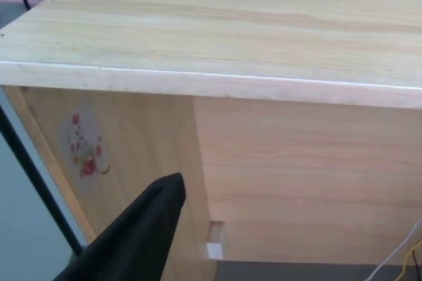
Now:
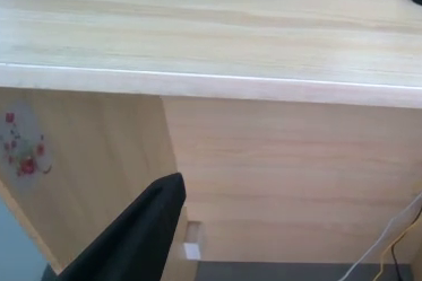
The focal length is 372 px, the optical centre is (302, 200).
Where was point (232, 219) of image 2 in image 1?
[255, 219]
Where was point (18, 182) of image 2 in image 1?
[81, 183]
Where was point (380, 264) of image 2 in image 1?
[402, 266]
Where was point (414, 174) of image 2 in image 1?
out of view
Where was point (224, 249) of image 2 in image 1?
[245, 250]
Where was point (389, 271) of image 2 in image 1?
[410, 272]
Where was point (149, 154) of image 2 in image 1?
[183, 154]
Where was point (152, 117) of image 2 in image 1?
[185, 118]
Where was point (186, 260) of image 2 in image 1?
[208, 259]
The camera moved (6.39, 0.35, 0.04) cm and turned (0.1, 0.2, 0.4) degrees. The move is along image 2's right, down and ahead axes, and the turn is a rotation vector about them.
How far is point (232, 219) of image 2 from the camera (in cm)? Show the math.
In image 1: (255, 219)
Lens distortion: small
Without the rotation = (255, 219) rotated by (-0.1, -0.2, -0.4) degrees = (254, 220)
Disparity in x = 254 − 232 = 22 px
Pixels from centre = 254 − 302 = -48 px
Depth = (focal length × move right − pixels from centre × move ahead) / disparity = (372 × 6.39 − (-48) × 0.04) / 22 = (2377.08 − (-1.92)) / 22 = 2379 / 22 = 108.1 cm
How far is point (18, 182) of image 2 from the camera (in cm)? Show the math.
In image 1: (81, 183)
Lens distortion: small
Without the rotation = (81, 183) rotated by (-0.1, -0.2, -0.4) degrees = (79, 185)
Disparity in x = 79 − 18 = 61 px
Pixels from centre = 79 − 302 = -223 px
Depth = (focal length × move right − pixels from centre × move ahead) / disparity = (372 × 6.39 − (-223) × 0.04) / 61 = (2377.08 − (-8.92)) / 61 = 2386 / 61 = 39.1 cm
